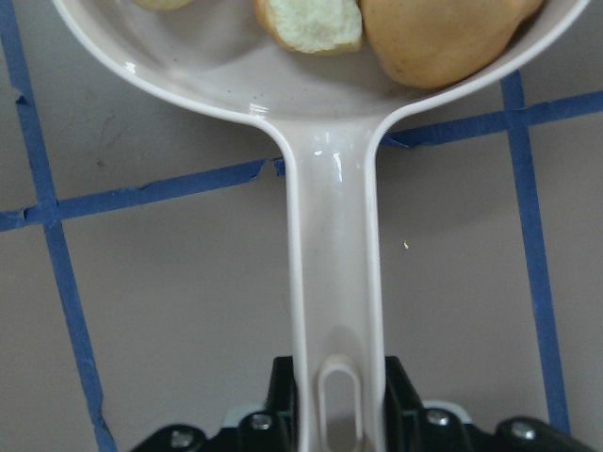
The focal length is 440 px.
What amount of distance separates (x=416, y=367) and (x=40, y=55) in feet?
0.838

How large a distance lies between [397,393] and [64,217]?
0.635ft

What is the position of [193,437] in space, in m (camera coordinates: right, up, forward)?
(-0.026, -0.051, 0.105)

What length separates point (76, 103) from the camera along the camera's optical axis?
228 millimetres

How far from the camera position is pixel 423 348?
227 mm

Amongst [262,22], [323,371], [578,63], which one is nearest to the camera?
[323,371]

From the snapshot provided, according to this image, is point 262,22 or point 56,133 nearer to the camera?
point 262,22

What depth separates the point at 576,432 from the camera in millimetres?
227

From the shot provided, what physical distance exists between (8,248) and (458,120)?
0.245 metres

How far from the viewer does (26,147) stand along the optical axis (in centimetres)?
23.0

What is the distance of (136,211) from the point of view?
0.752 ft

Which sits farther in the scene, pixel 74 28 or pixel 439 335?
pixel 439 335

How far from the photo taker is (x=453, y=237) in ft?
0.736

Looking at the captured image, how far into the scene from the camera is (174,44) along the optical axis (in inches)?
7.21

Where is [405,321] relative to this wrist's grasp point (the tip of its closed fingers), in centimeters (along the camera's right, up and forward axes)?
(4.1, 0.8, 6.7)

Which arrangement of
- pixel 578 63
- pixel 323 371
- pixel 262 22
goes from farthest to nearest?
1. pixel 578 63
2. pixel 262 22
3. pixel 323 371

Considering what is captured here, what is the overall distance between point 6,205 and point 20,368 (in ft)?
0.289

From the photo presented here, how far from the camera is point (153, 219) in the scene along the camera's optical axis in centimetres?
22.9

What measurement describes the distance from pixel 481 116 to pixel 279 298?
139 millimetres

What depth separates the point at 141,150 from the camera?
8.97 inches

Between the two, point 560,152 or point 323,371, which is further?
point 560,152

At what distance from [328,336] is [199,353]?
116 mm

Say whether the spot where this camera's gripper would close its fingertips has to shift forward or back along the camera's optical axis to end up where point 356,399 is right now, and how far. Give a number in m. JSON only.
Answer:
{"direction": "back", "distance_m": 0.024}

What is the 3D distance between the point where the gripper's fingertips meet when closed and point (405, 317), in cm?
7.9

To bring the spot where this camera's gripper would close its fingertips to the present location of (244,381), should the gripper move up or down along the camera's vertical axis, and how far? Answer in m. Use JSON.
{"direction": "down", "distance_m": 0.025}

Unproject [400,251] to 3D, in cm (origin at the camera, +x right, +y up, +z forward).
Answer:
(5.0, -1.3, 22.6)

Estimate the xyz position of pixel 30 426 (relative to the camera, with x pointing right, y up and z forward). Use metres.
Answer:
(-0.148, -0.109, 0.236)
